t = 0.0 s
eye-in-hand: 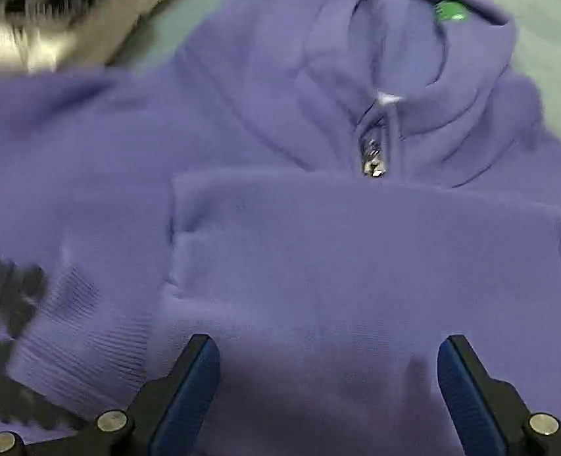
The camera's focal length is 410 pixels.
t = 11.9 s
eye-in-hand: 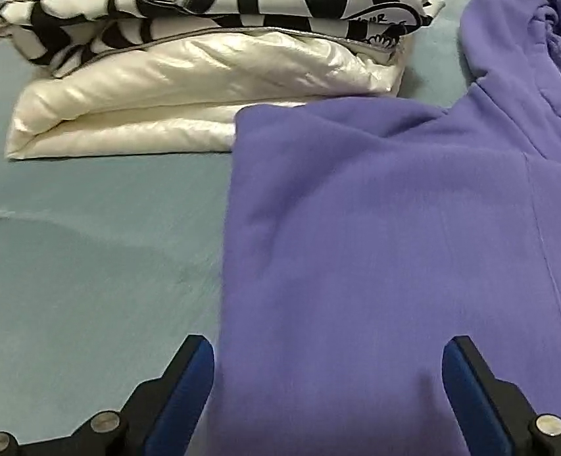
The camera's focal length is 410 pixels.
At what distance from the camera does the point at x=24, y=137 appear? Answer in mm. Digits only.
257
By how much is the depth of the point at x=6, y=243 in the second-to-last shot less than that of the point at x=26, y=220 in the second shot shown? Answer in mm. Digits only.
84
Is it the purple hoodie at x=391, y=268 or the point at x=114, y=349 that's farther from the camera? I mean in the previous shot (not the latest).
purple hoodie at x=391, y=268
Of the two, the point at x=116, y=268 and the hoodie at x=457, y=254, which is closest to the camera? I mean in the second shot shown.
hoodie at x=457, y=254
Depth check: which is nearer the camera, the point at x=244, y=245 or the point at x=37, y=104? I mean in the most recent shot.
point at x=244, y=245
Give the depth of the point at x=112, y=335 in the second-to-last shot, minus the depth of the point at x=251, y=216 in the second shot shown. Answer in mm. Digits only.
-68
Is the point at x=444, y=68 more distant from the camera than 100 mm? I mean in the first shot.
Yes.
